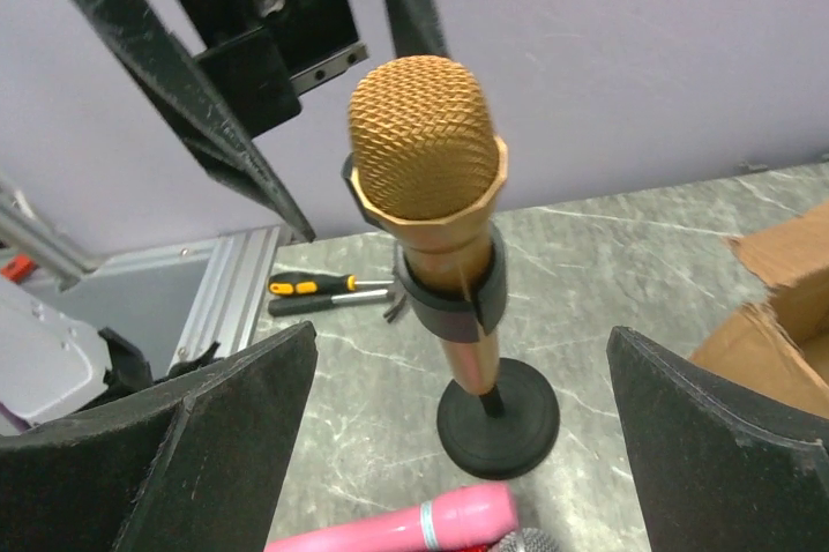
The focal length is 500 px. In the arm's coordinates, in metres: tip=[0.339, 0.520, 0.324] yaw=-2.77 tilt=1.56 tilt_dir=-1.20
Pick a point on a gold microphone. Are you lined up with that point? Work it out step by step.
Gold microphone: pixel (427, 178)
Spot straight below the gripper: (534, 538)
Gap right in the picture ≈ -0.002 m
Gap up in the picture ≈ 0.031 m
Picture right, in the arm's axes = (cos(yaw), sin(yaw)) = (cos(-2.77), sin(-2.77)) = (-0.932, -0.363)
Picture up, in the arm's axes = (-sin(yaw), cos(yaw)) = (0.363, -0.932)
Move = gap right × picture right + gap up × picture up = -0.002 × (-0.932, -0.363) + 0.031 × (0.363, -0.932) = (0.013, -0.028) m
Target = tip + move = (0.339, 0.520) + (0.013, -0.028) = (0.352, 0.492) m
Distance to move = √(0.013² + (-0.028)²) = 0.031 m
Lined up (within 0.02 m)? 0.031 ≥ 0.02, so no
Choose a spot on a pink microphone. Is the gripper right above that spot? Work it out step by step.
Pink microphone: pixel (461, 520)
Spot straight below the gripper: (534, 538)
Gap right in the picture ≈ -0.053 m
Gap up in the picture ≈ 0.013 m
Picture right, in the arm's axes = (cos(yaw), sin(yaw)) = (cos(-2.77), sin(-2.77)) = (-0.932, -0.363)
Picture up, in the arm's axes = (-sin(yaw), cos(yaw)) = (0.363, -0.932)
Move = gap right × picture right + gap up × picture up = -0.053 × (-0.932, -0.363) + 0.013 × (0.363, -0.932) = (0.054, 0.007) m
Target = tip + move = (0.339, 0.520) + (0.054, 0.007) = (0.393, 0.527) m
Distance to move = √(0.054² + 0.007²) = 0.054 m
Lined up (within 0.02 m)? 0.054 ≥ 0.02, so no
